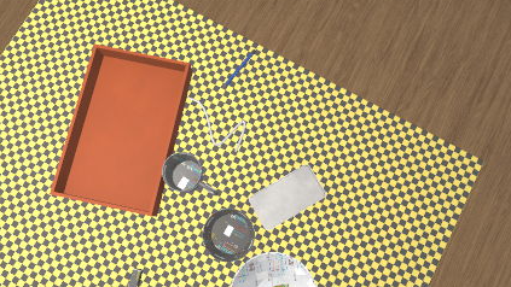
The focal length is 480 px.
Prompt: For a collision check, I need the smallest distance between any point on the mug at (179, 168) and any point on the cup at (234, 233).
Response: 3.2 centimeters

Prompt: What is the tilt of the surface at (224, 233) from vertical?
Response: 90°

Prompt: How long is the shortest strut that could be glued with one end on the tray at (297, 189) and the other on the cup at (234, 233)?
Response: 2.2 centimeters

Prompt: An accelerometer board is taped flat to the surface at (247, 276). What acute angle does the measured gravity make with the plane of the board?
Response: 48°

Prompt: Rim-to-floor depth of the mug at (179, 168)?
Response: 8.9 centimeters

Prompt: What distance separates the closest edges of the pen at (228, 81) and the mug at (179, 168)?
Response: 16.0 centimeters

